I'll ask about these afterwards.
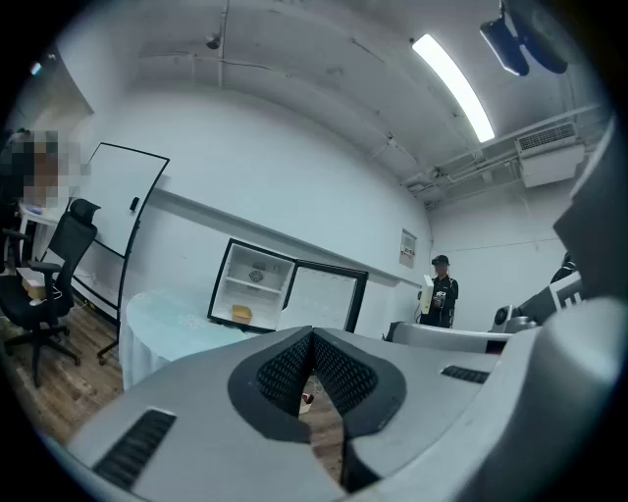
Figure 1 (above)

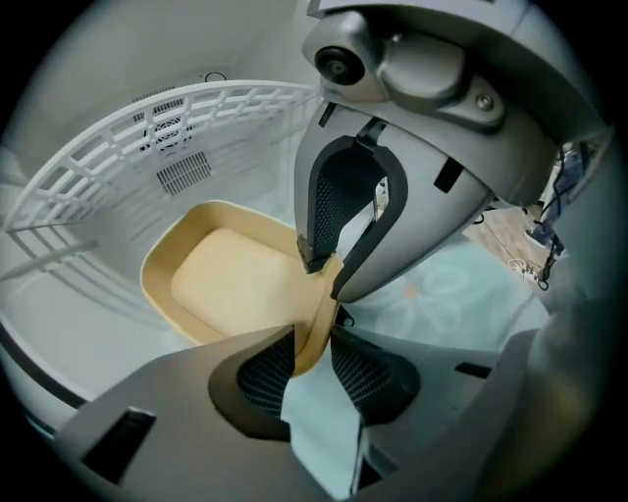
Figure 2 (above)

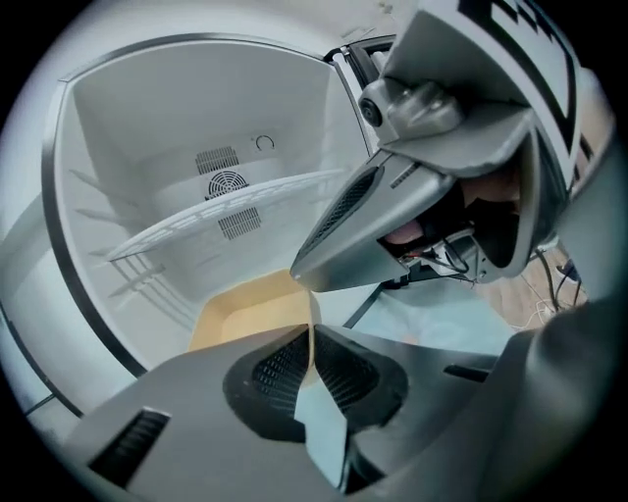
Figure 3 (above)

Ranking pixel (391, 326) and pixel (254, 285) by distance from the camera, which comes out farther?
Pixel (391, 326)

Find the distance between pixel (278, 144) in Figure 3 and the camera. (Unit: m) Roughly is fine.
0.3 m

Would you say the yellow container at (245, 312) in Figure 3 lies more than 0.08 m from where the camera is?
Yes

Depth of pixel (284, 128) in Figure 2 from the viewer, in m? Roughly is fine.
0.2 m

